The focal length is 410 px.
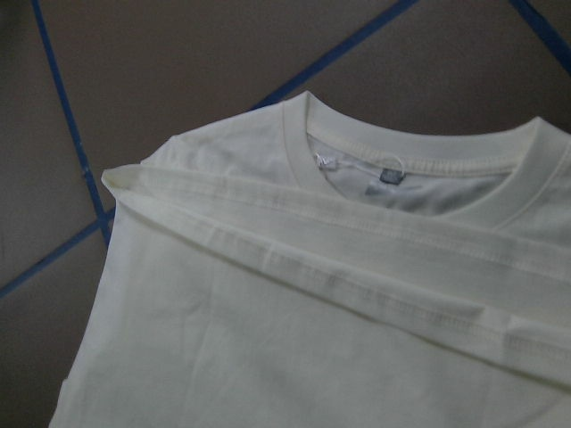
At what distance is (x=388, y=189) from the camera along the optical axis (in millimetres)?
298

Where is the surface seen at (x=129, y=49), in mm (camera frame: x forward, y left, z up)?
(432, 164, 171)

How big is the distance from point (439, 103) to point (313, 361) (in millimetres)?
207

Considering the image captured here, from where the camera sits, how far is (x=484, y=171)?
0.28 m

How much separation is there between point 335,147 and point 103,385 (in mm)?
292

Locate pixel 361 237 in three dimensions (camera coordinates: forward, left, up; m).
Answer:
(0.300, -0.055, -0.018)

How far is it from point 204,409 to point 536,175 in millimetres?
296

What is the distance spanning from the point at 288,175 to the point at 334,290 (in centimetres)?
9.7

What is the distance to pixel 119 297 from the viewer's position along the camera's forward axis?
37.8 centimetres

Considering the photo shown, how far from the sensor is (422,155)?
29.3cm

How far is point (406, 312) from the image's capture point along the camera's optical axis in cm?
28.0

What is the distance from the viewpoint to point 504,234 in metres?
0.27

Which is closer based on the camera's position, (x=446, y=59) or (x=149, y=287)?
(x=446, y=59)

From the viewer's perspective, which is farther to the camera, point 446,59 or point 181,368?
point 181,368

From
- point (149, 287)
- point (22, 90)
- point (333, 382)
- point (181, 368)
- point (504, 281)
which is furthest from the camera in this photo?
point (22, 90)

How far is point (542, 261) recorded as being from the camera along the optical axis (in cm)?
25.5

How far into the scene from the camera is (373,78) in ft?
1.04

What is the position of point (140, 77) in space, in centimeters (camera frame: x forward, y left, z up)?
(41.8, 14.8, 13.8)

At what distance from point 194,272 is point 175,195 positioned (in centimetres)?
7.2

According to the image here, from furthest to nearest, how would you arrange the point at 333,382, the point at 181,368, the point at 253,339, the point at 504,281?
the point at 181,368, the point at 253,339, the point at 333,382, the point at 504,281

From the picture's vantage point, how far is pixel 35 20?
50.6 cm

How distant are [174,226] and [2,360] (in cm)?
25.5

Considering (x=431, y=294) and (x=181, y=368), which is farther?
(x=181, y=368)
